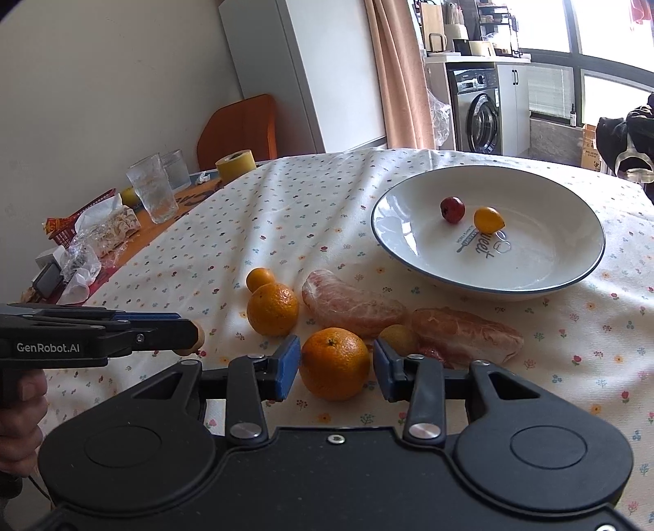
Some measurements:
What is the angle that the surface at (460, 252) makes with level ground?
Approx. 1°
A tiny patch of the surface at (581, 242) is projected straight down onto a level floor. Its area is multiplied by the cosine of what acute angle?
Approx. 44°
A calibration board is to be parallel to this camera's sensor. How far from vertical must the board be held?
Approx. 35°
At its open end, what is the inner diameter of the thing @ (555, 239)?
Approx. 8 inches
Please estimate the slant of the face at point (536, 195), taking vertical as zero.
Approx. 51°
